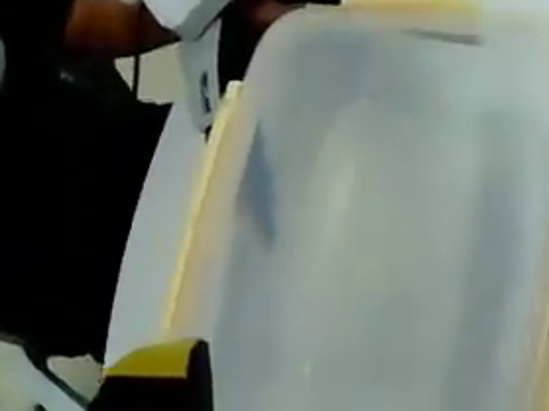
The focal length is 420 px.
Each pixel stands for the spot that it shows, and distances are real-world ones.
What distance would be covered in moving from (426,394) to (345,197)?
0.358 ft

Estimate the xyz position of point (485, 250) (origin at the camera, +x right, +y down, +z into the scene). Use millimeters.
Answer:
(96, 23, 175)

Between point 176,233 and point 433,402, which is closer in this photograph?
point 433,402

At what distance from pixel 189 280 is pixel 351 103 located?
0.138 m

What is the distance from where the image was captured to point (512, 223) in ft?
0.561

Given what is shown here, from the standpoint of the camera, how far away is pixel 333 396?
0.634 ft

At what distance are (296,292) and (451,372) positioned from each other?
0.294ft

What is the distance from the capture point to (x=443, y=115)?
0.668 feet

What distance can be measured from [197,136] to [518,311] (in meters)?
0.231

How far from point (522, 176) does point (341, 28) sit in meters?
0.112

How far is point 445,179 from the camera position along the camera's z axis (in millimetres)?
194

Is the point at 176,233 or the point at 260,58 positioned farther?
the point at 176,233

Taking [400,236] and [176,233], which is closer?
[400,236]

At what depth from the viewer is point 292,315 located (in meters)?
0.217

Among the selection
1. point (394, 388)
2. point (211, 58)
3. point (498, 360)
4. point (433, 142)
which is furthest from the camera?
point (211, 58)

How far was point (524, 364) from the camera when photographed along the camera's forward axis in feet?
0.496

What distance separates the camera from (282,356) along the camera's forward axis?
21.3cm

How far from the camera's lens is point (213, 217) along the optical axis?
17.2 centimetres

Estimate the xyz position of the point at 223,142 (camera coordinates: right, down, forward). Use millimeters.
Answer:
(-22, -26, 174)

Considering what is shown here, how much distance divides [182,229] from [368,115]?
141mm

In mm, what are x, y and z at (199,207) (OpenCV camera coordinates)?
(-31, 1, 169)

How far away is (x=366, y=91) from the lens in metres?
0.232

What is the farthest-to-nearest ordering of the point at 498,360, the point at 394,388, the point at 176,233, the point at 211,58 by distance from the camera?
the point at 176,233 → the point at 211,58 → the point at 394,388 → the point at 498,360
